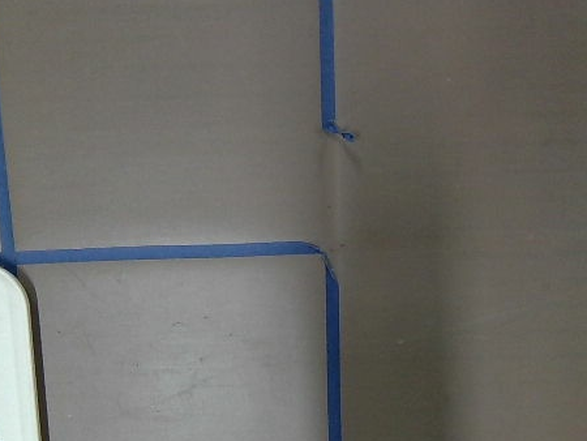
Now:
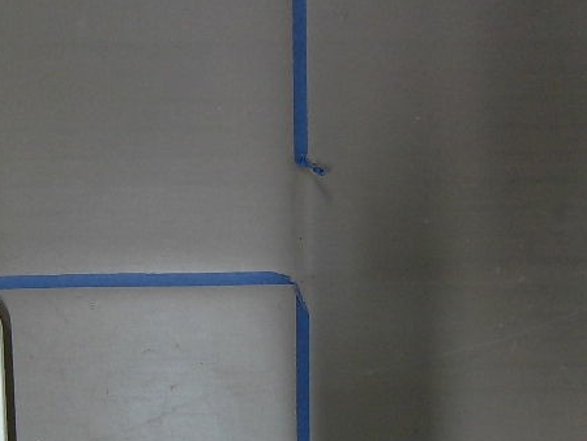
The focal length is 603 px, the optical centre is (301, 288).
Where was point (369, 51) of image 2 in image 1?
[398, 9]
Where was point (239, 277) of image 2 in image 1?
[267, 247]
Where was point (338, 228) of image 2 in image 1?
[367, 196]
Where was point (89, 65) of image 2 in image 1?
[107, 31]
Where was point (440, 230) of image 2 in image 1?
[471, 195]
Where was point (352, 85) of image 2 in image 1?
[381, 46]
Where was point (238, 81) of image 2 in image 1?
[262, 44]
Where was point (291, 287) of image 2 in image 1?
[320, 257]
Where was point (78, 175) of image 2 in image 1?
[100, 146]
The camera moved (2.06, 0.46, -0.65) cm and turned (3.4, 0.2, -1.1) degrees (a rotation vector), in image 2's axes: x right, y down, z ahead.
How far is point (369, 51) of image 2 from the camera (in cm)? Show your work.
Same point in image 1: (398, 9)
Lens distortion: small
With the camera's turn undone = (398, 9) rotated by (-3.4, -0.2, 1.1) degrees = (398, 53)
Disparity in x = 398 - 369 = 29 px
Pixels from centre = 398 - 301 = 97 px
Depth = (focal length * move right - pixels from centre * move ahead) / disparity = (603 * 2.06 - 97 * (-0.65)) / 29 = (1242.18 - (-63.05)) / 29 = 1305.23 / 29 = 45.0 cm
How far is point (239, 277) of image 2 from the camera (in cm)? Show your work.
Same point in image 1: (267, 247)
Lens distortion: small
With the camera's turn undone = (267, 247) rotated by (-3.4, -0.2, 1.1) degrees = (265, 282)
Disparity in x = 265 - 239 = 26 px
Pixels from centre = 265 - 301 = -36 px
Depth = (focal length * move right - pixels from centre * move ahead) / disparity = (603 * 2.06 - (-36) * (-0.65)) / 26 = (1242.18 - 23.4) / 26 = 1218.78 / 26 = 46.9 cm
